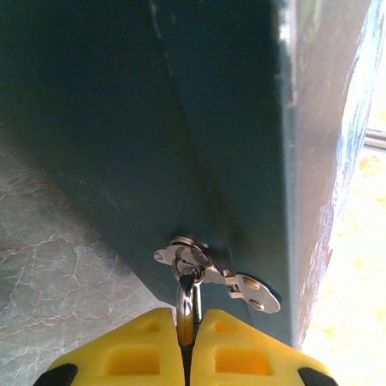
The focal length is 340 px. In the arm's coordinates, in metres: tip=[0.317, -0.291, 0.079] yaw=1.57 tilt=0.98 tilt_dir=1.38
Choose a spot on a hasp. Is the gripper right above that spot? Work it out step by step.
Hasp: at (214, 273)
Spot straight below the gripper: (43, 243)
Error right in the picture ≈ 0.018 m
Error up in the picture ≈ 0.005 m (as if seen from straight overhead; perspective puts the point's pixel below the landing spot)
Picture right, in the arm's axes = (cos(yaw), sin(yaw)) = (cos(1.57), sin(1.57)) = (0.001, 1.000)
Picture up, in the arm's axes = (-sin(yaw), cos(yaw)) = (-1.000, 0.001)
Move = error right × picture right + error up × picture up = 0.018 × (0.001, 1.000) + 0.005 × (-1.000, 0.001) = (-0.005, 0.018) m
New position = tip + move = (0.317, -0.291) + (-0.005, 0.018) = (0.312, -0.273) m
Length of the move = √((-0.005)² + 0.018²) = 0.019 m
Lined up (within 0.02 m)? 0.019 < 0.02, so yes
